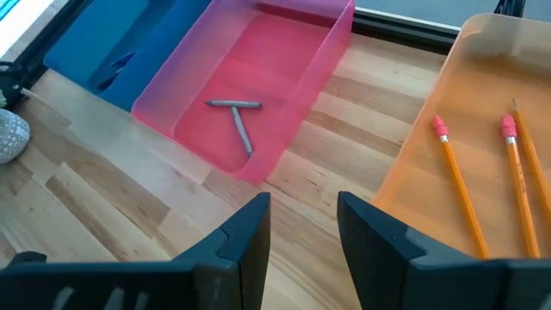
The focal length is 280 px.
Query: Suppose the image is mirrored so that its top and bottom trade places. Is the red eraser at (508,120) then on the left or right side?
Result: Right
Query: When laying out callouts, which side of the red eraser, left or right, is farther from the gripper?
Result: Right
